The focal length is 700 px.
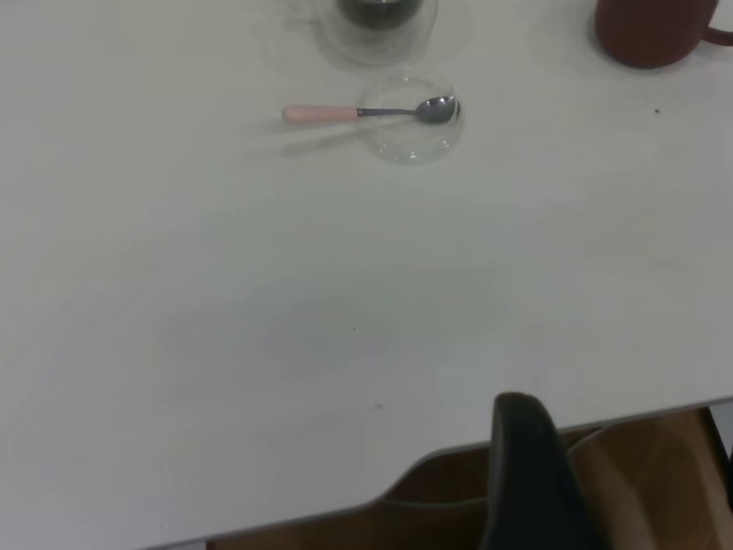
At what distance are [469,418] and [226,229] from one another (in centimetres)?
22.7

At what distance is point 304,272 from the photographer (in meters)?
0.51

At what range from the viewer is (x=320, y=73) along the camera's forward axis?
23.41 inches

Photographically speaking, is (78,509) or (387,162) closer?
(78,509)

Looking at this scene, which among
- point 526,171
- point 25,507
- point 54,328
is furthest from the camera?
point 526,171

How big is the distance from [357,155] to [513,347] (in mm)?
197

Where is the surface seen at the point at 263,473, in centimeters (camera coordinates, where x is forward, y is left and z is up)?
(45.3, 7.1, -12.3)

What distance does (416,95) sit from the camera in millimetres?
583

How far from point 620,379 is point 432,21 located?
0.34m

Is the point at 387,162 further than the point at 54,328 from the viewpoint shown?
Yes

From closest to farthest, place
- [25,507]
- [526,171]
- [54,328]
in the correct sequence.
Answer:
1. [25,507]
2. [54,328]
3. [526,171]

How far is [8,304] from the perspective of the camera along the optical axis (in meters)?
0.50

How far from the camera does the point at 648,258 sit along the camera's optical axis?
0.52 meters

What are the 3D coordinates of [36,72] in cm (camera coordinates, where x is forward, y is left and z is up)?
(59.0, 28.2, 17.6)

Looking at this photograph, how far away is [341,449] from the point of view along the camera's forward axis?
459 millimetres

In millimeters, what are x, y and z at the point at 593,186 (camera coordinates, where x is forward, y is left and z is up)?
(547, -170, 75)

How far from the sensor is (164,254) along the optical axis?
1.703 feet

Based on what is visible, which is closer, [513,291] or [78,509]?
[78,509]

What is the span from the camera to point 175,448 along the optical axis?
0.46m

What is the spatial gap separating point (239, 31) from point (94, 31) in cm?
12.5

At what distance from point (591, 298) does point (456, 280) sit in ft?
0.32

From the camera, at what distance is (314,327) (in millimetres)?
496

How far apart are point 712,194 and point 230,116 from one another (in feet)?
1.26
